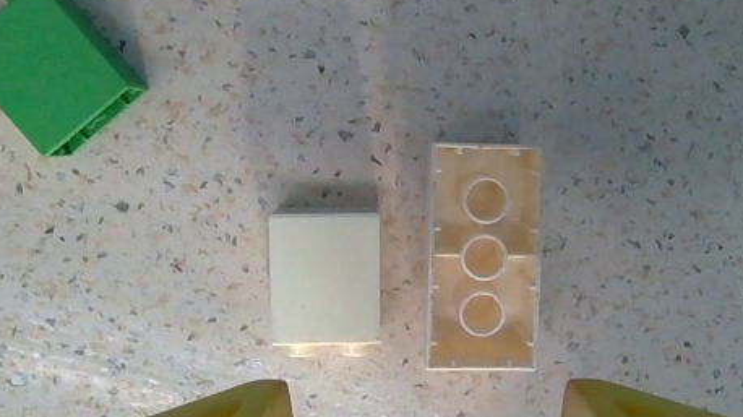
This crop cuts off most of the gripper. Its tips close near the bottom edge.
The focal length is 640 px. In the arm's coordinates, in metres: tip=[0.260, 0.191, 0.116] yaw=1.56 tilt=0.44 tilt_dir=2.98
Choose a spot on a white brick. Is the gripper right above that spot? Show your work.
White brick: at (325, 278)
Where the gripper would land: (402, 281)
Offset right in the picture ≈ -0.023 m
Offset up in the picture ≈ 0.005 m
Picture right, in the arm's axes = (cos(yaw), sin(yaw)) = (cos(1.56), sin(1.56)) = (0.011, 1.000)
Picture up, in the arm's axes = (-sin(yaw), cos(yaw)) = (-1.000, 0.011)
Move = offset right · picture right + offset up · picture up = -0.023 · (0.011, 1.000) + 0.005 · (-1.000, 0.011) = (-0.005, -0.023) m
Target = tip + move = (0.260, 0.191) + (-0.005, -0.023) = (0.255, 0.168) m
Length of the move = √((-0.005)² + (-0.023)²) = 0.024 m
Lined up (within 0.02 m)? 0.024 ≥ 0.02, so no
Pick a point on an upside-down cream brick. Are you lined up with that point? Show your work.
Upside-down cream brick: at (484, 255)
Where the gripper would land: (402, 281)
Offset right in the picture ≈ 0.022 m
Offset up in the picture ≈ 0.011 m
Picture right, in the arm's axes = (cos(yaw), sin(yaw)) = (cos(1.56), sin(1.56)) = (0.011, 1.000)
Picture up, in the arm's axes = (-sin(yaw), cos(yaw)) = (-1.000, 0.011)
Move = offset right · picture right + offset up · picture up = 0.022 · (0.011, 1.000) + 0.011 · (-1.000, 0.011) = (-0.011, 0.022) m
Target = tip + move = (0.260, 0.191) + (-0.011, 0.022) = (0.249, 0.213) m
Length of the move = √((-0.011)² + 0.022²) = 0.025 m
Lined up (within 0.02 m)? 0.025 ≥ 0.02, so no
